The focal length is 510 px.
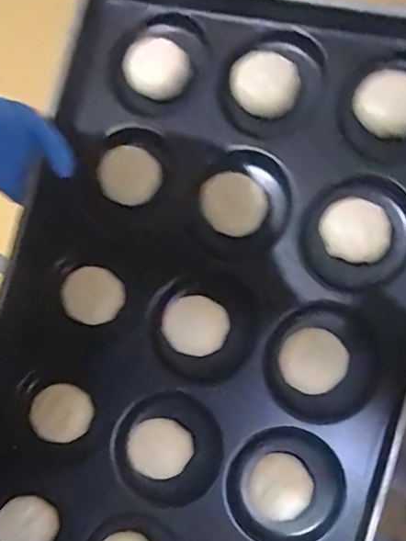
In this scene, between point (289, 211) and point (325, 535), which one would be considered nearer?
point (325, 535)

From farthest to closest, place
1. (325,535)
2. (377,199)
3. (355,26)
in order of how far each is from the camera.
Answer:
(355,26) → (377,199) → (325,535)

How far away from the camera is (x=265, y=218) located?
48.8cm

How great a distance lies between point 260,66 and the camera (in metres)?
0.517

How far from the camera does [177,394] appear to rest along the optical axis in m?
0.473

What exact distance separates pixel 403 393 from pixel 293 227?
0.179 m

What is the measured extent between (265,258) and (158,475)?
22.2 cm

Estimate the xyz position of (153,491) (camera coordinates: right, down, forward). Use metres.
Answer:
(-0.045, 0.202, 0.451)

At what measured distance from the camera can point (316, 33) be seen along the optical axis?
510mm

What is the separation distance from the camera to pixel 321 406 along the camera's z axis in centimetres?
42.5

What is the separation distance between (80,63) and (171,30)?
9.4 centimetres

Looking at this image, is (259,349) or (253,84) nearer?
(259,349)

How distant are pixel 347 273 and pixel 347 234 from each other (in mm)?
33

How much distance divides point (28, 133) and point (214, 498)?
0.372 m

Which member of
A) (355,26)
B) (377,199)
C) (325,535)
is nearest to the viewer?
(325,535)

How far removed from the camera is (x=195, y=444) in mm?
457

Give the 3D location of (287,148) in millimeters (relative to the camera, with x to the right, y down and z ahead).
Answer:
(80, -108, 496)

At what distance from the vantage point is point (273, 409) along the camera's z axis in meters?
0.438

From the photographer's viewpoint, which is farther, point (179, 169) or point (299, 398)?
point (179, 169)

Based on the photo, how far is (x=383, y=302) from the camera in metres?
0.431

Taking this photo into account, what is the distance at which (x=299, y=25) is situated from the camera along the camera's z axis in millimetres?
518

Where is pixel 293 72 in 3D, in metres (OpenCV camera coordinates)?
(0.087, -0.176, 0.510)

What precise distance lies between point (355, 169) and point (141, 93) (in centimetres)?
22.5
